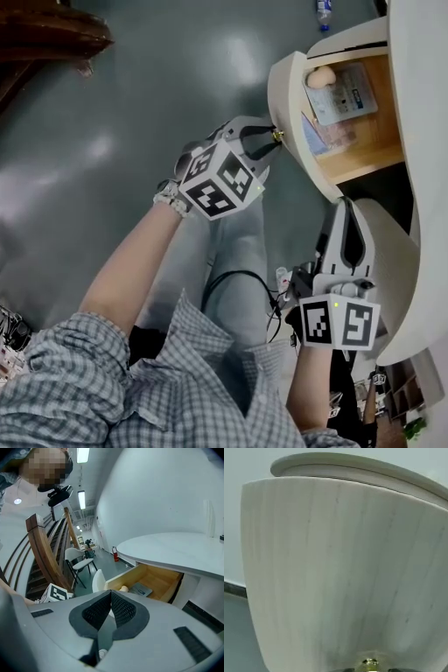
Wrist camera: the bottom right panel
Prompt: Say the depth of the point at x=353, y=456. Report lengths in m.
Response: 0.180 meters

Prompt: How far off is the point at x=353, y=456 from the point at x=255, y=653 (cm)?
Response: 91.0 centimeters

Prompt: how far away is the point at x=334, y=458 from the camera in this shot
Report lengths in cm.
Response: 18.9 centimeters

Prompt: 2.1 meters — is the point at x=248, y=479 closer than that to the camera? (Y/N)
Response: Y

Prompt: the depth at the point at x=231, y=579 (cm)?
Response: 109.2 centimeters

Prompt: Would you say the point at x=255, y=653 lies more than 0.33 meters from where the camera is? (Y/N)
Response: Y

